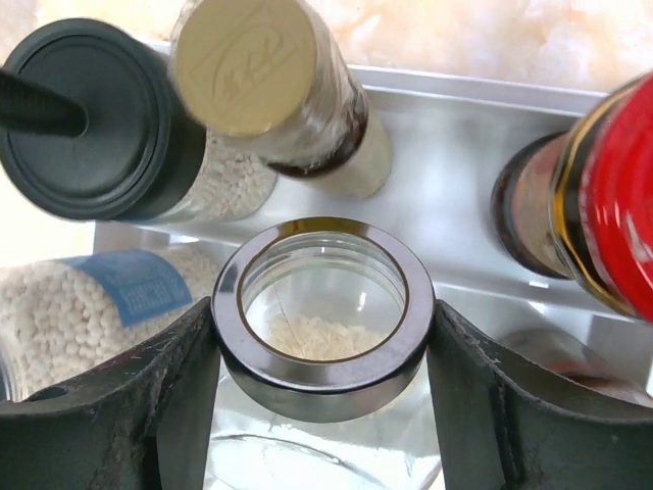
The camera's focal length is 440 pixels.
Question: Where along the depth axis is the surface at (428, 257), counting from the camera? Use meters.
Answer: 0.228 meters

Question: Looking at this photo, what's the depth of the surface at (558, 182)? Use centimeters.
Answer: 11.4 centimeters

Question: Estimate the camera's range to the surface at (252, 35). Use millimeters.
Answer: 81 millimeters

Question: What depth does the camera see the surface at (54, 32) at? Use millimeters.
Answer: 135 millimeters

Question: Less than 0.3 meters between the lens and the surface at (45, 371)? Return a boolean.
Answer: true

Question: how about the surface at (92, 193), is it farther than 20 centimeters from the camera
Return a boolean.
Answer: false

